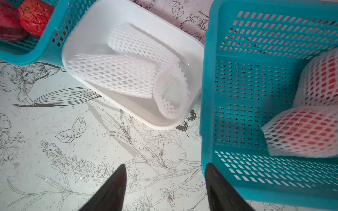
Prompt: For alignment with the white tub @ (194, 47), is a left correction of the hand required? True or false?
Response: false

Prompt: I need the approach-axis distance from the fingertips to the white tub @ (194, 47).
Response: 177 mm

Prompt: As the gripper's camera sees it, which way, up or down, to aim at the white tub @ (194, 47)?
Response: up

